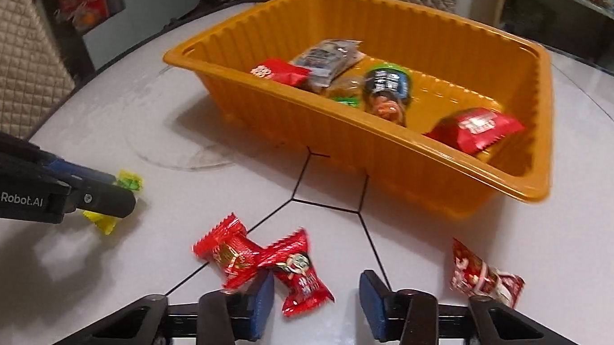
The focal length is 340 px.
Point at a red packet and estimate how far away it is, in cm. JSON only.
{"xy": [288, 256], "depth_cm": 16.5}
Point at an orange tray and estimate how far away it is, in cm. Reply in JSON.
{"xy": [464, 64], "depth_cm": 28.8}
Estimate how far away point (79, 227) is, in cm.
20.9
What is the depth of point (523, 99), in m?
0.229
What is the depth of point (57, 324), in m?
0.159
